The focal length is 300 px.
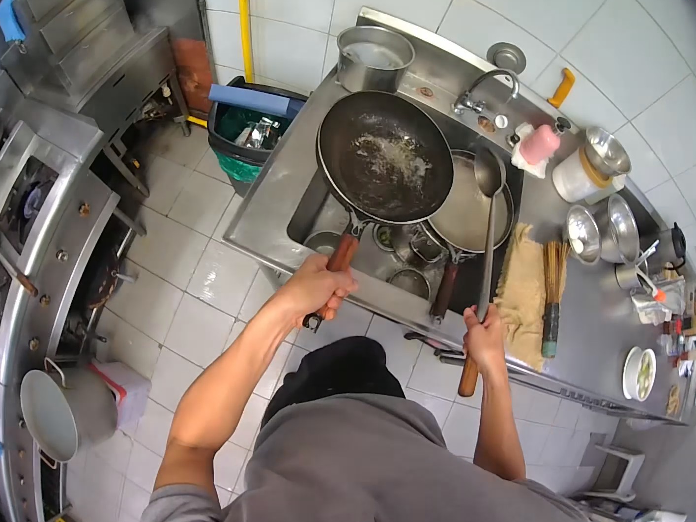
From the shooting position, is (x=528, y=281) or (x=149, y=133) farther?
(x=149, y=133)

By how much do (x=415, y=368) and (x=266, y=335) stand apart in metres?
1.25

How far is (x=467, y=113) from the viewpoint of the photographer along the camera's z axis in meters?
0.74

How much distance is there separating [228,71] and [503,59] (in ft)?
3.43

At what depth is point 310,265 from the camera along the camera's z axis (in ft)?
1.30

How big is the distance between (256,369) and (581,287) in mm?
990

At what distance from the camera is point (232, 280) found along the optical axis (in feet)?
4.48

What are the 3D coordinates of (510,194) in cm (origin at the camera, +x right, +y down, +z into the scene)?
(44.6, -18.3, 72.7)

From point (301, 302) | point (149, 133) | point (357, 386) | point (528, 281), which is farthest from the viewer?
point (149, 133)

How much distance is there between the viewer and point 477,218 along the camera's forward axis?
76.7 centimetres

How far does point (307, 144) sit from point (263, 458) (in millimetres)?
610

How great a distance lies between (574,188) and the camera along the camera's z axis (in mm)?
684

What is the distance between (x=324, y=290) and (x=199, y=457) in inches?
10.92

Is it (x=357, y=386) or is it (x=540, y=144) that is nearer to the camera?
(x=357, y=386)

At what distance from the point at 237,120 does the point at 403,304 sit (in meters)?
1.03

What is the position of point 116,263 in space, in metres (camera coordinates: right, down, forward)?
(-1.098, 0.013, 1.125)

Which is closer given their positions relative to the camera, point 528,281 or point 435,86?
point 528,281

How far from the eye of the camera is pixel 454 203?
0.79 metres

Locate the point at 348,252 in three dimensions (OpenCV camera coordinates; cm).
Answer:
(0.0, -1.1, 42.1)

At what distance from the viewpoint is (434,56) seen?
682 mm

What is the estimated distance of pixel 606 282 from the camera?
29.75 inches

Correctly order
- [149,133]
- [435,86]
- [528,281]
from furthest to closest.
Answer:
[149,133] → [435,86] → [528,281]

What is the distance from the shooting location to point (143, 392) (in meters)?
1.06
